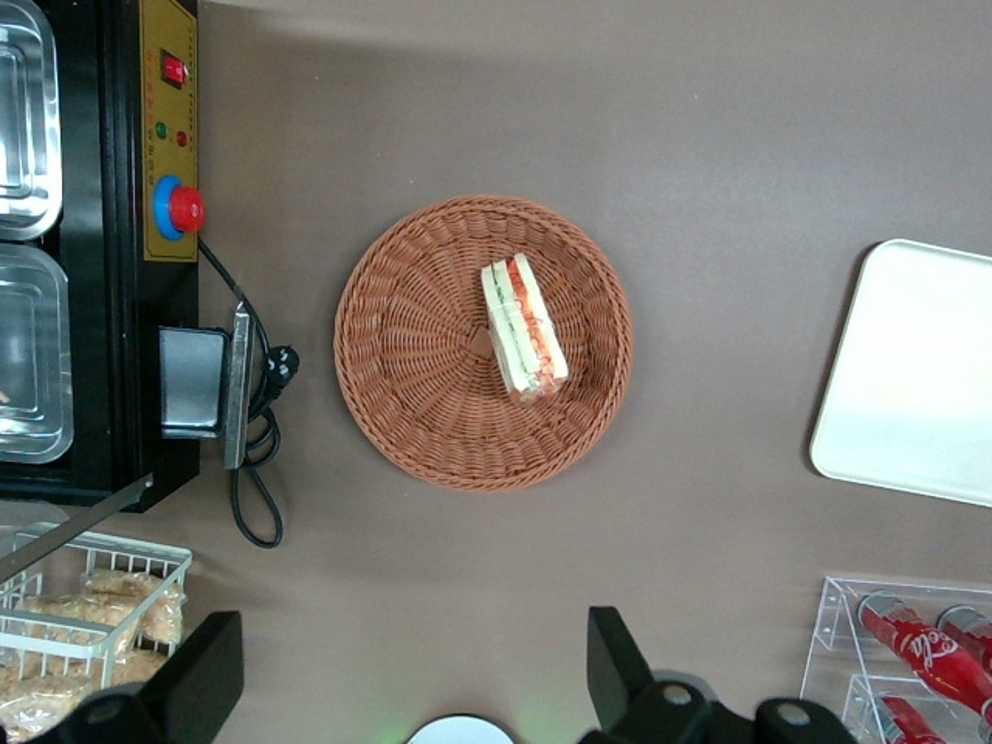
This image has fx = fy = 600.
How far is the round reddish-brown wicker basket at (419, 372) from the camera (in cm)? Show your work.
Actual span: about 28.7 cm
Opposite edges: (335, 343), (631, 343)
Apparent span = 631 - 335 = 296 px
Distance from the camera = focal length * actual span / apparent span = 600 * 28.7 / 296 = 58.2 cm
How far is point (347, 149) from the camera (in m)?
0.600
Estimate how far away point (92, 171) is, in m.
0.473
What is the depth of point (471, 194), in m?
0.609
